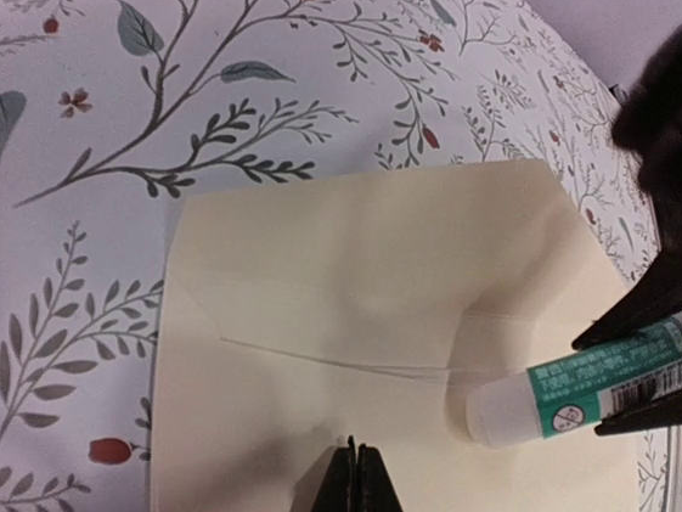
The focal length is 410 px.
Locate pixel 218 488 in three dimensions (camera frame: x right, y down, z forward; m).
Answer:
(-0.028, 0.053, 0.081)

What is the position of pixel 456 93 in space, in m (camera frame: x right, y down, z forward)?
(0.058, -0.083, 0.194)

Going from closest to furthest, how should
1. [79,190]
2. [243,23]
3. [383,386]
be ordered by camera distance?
[79,190], [383,386], [243,23]

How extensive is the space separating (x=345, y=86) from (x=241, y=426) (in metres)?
0.126

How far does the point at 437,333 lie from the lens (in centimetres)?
12.7

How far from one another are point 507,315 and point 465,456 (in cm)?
5.6

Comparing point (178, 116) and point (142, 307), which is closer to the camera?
point (142, 307)

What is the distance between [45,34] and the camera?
9.8 cm

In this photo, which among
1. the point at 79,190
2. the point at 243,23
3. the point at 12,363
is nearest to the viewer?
the point at 12,363

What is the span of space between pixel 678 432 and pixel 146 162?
338mm

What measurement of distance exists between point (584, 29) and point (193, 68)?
48.8 cm

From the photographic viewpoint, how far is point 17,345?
72mm

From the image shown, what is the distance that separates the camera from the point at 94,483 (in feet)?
0.228

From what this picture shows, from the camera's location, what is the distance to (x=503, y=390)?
0.366ft

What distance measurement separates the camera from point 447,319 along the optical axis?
0.131m

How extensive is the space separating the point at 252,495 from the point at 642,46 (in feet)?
1.999

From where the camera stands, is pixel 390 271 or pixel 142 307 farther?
pixel 390 271

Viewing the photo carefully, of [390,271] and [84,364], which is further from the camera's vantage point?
[390,271]

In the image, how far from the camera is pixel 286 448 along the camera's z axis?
0.092 meters

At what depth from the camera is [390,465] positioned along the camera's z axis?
10.3 centimetres

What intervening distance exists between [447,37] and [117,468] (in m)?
0.254

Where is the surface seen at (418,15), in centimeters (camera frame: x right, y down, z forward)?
(4.5, -14.1, 21.2)

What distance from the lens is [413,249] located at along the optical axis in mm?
126
